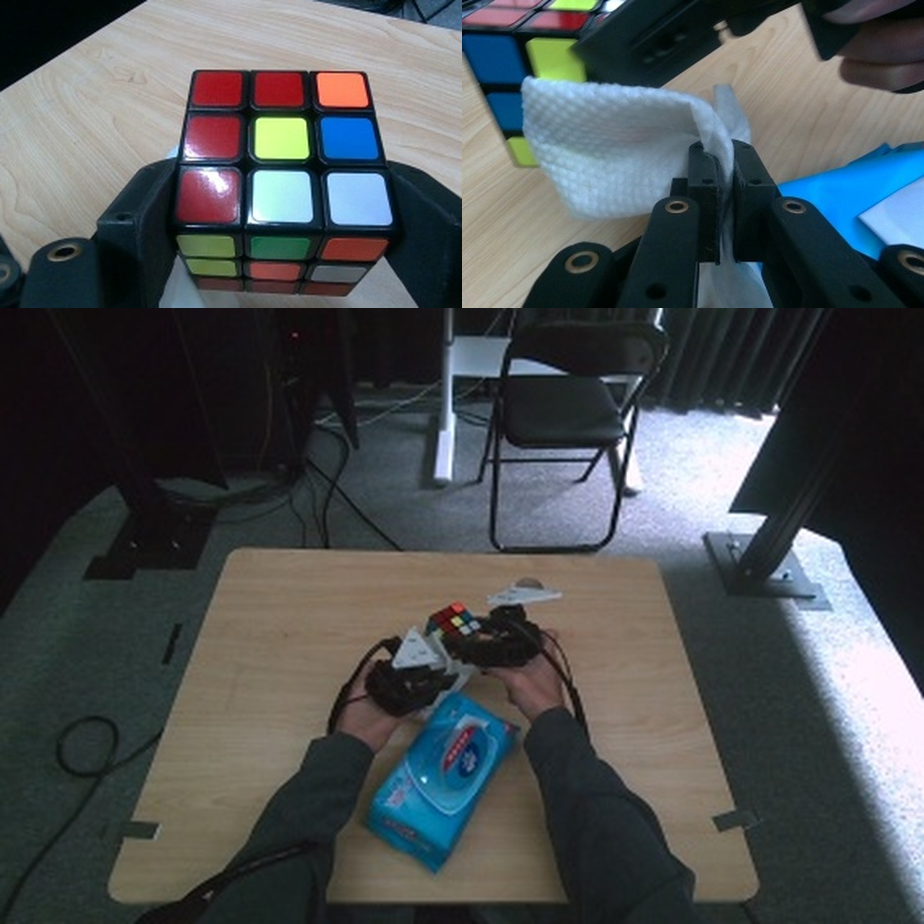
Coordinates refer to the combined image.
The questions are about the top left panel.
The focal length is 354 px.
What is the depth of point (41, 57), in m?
0.552
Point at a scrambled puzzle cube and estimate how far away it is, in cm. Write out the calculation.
Location: (281, 171)
Edge pixels: (175, 184), (390, 184)
Apparent size = 390 − 175 = 215 px
True size ≈ 4.8 cm
Distance = focal length × true size / apparent size = 354 × 4.8 / 215 = 7.9 cm
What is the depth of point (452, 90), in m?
0.262
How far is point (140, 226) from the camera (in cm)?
6.2
